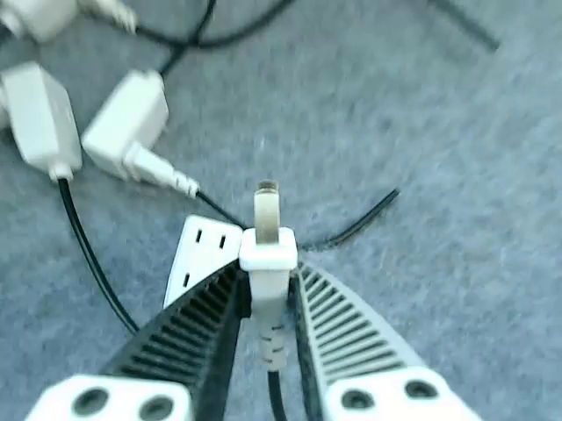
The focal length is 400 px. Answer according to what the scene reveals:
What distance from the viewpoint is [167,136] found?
0.227 meters

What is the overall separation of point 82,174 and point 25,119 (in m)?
0.038

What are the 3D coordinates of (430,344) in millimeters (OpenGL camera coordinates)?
(77, -68, -204)

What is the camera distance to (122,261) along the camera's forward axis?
0.206m

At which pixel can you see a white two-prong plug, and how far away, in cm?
(266, 251), 11.5 cm

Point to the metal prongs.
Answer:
[266,203]

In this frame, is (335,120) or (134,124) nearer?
(134,124)

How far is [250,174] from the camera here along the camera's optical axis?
224 millimetres

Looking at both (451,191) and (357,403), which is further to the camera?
(451,191)

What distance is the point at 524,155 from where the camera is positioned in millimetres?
238

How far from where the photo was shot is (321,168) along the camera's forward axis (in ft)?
0.748

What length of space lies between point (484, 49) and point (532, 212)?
4.35 inches

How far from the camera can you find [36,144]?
19.1 centimetres

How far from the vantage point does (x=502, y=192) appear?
23.1 centimetres

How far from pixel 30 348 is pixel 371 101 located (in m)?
0.226

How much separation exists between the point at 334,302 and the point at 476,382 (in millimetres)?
141

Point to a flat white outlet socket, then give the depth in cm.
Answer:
(202, 249), 19.0 cm

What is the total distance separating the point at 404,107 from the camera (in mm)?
242

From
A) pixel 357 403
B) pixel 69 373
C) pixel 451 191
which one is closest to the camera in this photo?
pixel 357 403

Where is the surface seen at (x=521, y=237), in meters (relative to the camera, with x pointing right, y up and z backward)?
(0.135, -0.015, -0.224)
